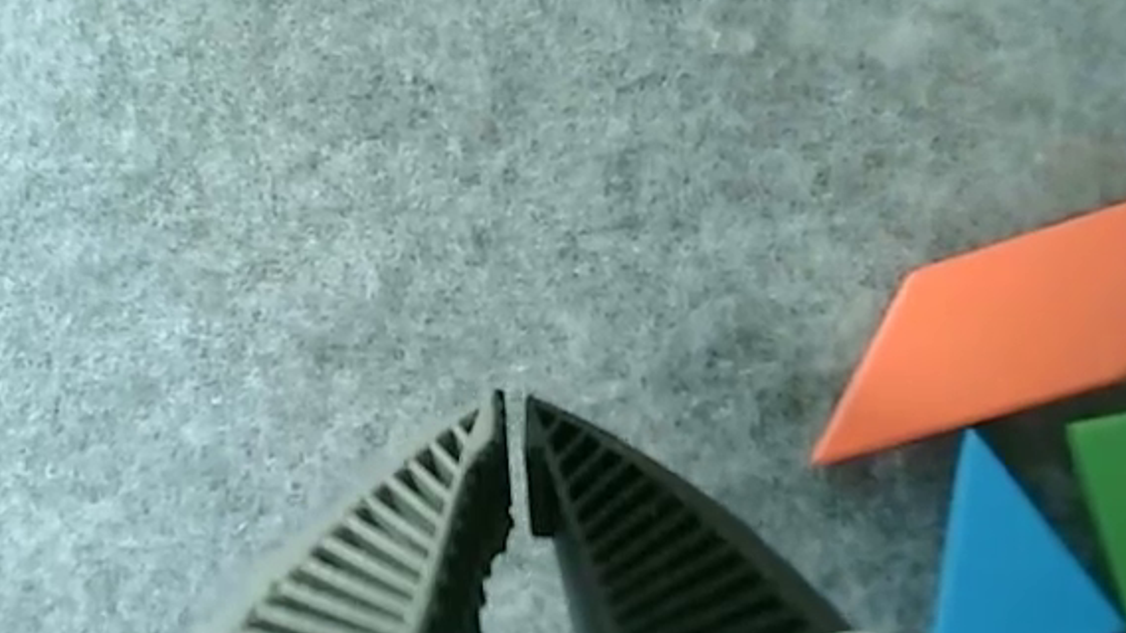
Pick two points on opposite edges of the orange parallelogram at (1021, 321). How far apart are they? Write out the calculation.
Physical span ≈ 2.5 cm
Edges: (997, 243), (1046, 404)
Span in pixels = √((1046 - 997)² + (404 - 243)²) = 168 px
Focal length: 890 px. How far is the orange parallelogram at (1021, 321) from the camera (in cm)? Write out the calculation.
Distance = focal length · physical span / span in pixels = 890 · 2.5 / 168 = 13.2 cm
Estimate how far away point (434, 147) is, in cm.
18.6
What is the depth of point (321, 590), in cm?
9.2
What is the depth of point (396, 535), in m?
0.100
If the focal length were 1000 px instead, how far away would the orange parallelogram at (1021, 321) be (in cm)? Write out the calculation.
Distance = focal length · physical span / span in pixels = 1000 · 2.5 / 168 = 14.9 cm
